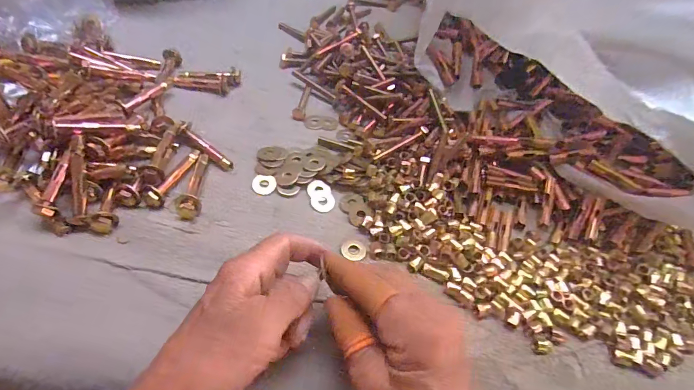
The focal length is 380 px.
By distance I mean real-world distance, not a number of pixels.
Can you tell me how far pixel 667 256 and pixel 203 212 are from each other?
388 mm

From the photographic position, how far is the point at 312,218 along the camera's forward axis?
0.323 meters

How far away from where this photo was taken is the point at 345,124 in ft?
1.301

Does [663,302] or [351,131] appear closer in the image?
[663,302]

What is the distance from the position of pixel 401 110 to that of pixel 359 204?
0.409 feet

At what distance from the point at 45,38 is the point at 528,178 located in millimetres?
476

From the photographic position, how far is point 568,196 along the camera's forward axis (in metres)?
0.356

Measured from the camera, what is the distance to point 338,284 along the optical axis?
0.747 ft

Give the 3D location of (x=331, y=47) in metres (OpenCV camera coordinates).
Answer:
(-0.018, -0.164, 0.424)

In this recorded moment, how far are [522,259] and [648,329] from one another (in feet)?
0.313

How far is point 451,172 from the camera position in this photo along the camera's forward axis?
0.357 m

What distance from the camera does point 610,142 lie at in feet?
1.271

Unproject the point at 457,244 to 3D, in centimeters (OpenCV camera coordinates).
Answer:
(8.7, 4.0, 30.8)

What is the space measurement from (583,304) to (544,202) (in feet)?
0.311

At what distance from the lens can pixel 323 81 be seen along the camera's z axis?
0.427 meters

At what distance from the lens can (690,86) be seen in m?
0.329

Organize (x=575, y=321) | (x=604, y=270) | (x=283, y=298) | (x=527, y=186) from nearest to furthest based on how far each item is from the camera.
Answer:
(x=283, y=298), (x=575, y=321), (x=604, y=270), (x=527, y=186)

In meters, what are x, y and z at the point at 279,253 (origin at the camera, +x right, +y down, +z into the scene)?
(-0.042, 0.036, 0.228)

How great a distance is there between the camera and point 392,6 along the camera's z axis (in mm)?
555

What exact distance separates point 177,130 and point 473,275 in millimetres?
282

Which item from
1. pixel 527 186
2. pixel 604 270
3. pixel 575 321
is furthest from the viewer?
pixel 527 186

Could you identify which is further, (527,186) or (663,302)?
(527,186)

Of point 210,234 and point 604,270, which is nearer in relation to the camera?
point 210,234
